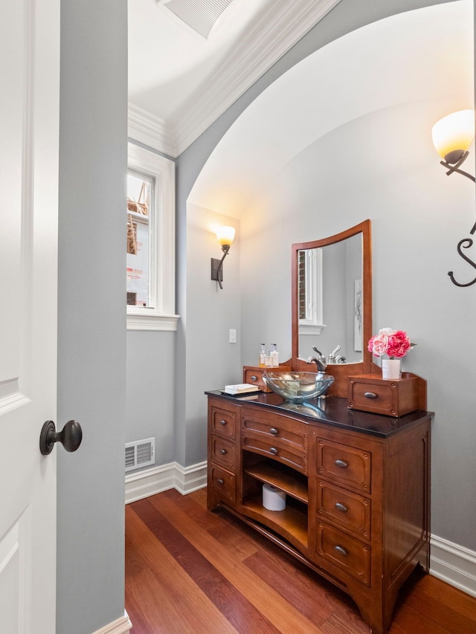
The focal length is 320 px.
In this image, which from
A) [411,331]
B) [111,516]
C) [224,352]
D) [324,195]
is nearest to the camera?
[111,516]

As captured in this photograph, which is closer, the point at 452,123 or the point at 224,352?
the point at 452,123

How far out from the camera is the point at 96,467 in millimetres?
1070

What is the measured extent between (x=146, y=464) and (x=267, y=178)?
2.41 meters

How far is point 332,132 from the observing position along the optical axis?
2.10 m

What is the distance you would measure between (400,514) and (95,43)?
6.99 ft

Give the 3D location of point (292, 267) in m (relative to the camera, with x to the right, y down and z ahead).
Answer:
(0.40, -0.36, 2.34)

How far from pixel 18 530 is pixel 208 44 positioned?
233 cm

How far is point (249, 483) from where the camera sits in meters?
1.96

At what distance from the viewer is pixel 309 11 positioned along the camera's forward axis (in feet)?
5.17

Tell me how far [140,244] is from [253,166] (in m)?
1.07

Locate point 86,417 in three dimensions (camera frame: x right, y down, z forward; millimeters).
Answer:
(-495, 328, 1042)

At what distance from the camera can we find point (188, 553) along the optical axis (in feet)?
5.65

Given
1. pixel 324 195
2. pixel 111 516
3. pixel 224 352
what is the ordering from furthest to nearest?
pixel 224 352 → pixel 324 195 → pixel 111 516

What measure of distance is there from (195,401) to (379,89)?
234cm

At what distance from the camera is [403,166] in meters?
1.74

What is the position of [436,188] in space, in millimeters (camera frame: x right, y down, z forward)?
(1010, -656, 1623)

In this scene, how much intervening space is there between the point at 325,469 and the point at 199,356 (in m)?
1.37

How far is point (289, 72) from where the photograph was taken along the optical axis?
1724 millimetres

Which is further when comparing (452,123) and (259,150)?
(259,150)

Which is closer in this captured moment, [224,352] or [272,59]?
[272,59]

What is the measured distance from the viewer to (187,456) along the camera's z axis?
8.02 feet

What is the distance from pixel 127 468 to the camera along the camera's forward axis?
2.32 m
